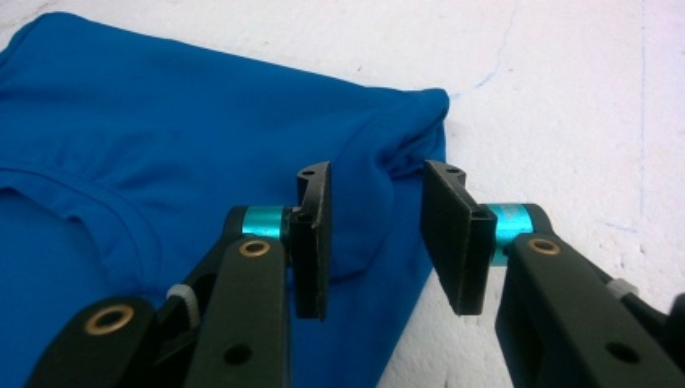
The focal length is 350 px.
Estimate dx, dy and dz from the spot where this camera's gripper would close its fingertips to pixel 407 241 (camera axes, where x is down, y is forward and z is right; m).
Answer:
(0.012, 0.021, 0.016)

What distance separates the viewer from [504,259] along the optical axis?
81mm

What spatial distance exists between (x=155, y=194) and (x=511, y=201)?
0.535 feet

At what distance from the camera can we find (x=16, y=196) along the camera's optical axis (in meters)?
0.182

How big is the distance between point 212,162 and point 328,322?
10.3 cm

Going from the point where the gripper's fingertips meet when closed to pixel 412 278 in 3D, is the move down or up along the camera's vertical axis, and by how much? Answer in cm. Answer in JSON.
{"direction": "down", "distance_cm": 2.3}

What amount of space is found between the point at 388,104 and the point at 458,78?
0.050 meters

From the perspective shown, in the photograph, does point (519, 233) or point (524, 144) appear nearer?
point (519, 233)

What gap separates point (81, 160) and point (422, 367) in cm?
19.7

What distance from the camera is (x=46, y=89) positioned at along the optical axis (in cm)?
22.9

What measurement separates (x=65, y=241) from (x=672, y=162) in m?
0.271

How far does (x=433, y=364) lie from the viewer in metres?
0.117

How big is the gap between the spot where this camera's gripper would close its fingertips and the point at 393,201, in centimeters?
3.7

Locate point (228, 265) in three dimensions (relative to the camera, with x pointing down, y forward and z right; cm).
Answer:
(1.4, 6.7, -2.2)

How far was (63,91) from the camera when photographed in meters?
0.227

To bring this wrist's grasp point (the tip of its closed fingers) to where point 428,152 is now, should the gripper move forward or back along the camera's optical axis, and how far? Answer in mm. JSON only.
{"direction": "forward", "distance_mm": 52}

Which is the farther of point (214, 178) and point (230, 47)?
point (230, 47)

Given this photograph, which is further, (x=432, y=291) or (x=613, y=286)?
(x=432, y=291)

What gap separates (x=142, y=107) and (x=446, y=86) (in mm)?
180

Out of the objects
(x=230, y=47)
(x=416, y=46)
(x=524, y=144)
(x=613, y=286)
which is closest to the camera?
(x=613, y=286)

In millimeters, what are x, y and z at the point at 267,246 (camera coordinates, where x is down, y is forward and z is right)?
(11, 73, -15)

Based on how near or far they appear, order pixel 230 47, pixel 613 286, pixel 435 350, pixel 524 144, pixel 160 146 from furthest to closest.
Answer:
pixel 230 47 → pixel 160 146 → pixel 524 144 → pixel 435 350 → pixel 613 286

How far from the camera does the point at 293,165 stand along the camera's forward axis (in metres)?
0.169

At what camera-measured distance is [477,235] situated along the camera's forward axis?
7.9 centimetres

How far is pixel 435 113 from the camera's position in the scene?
0.167m

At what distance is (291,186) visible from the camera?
162 millimetres

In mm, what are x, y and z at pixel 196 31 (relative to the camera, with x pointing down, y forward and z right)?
(-124, 268, -112)
